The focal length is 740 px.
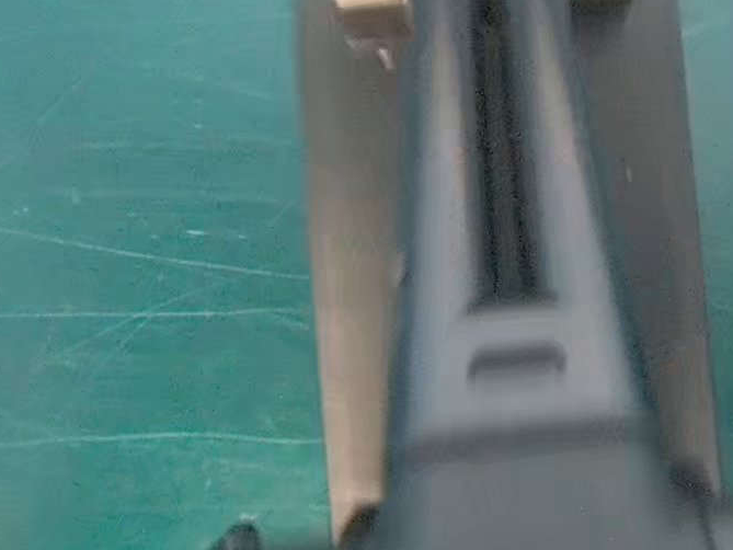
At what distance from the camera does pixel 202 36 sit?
17.0 centimetres

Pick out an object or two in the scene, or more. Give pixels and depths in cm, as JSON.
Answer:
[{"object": "dark folding stand", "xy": [500, 215], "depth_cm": 9.6}]

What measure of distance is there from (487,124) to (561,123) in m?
0.01

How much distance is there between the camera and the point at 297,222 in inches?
6.40

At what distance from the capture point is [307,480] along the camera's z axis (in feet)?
0.51

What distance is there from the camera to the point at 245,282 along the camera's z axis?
0.16 m

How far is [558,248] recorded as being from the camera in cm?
8.4

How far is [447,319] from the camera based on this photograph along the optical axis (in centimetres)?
8.3

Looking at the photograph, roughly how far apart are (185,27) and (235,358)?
2.72 inches

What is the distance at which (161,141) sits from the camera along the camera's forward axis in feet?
0.56

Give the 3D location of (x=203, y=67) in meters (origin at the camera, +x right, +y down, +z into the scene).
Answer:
(-0.035, -0.044, 0.170)

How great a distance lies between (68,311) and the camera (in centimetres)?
17.1

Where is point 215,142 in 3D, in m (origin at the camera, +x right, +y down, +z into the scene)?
(-0.031, -0.028, 0.168)
